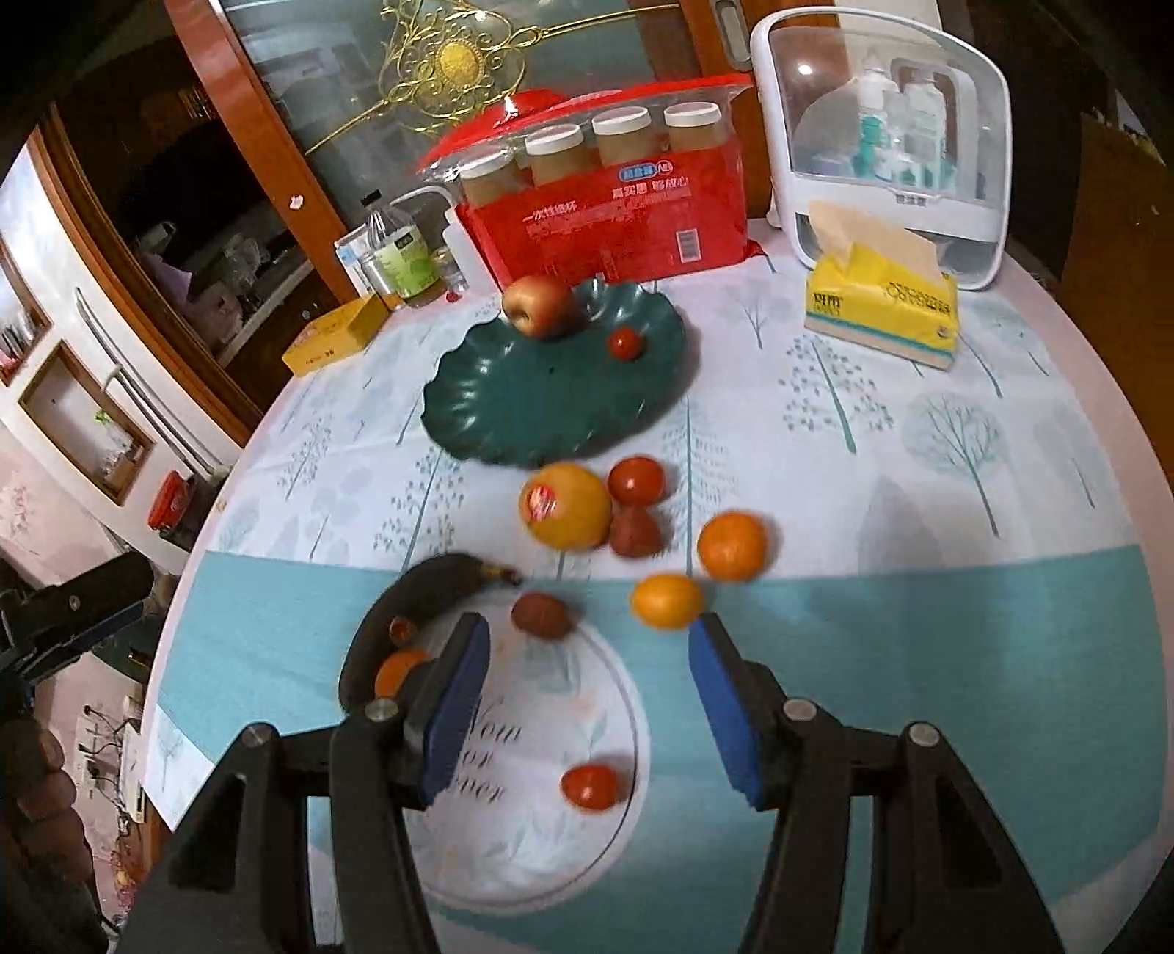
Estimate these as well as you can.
Operator: From the viewpoint of someone standing in front of the camera but facing away from the lens, on which side, left or right, does the apple sit relative to the orange fruit at (731, 544)?
Robot: left
Operator: Were the wrist camera rolled upside down about its lens axis, would the orange fruit at (731, 544) show up to the left or right of the dark banana?
Robot: left
Operator: Suppose a depth sensor read the apple as exactly as far away as the orange fruit at (731, 544), and the reading for the orange fruit at (731, 544) was accurate. Was the reading for the apple too low or too high?
Robot: too low
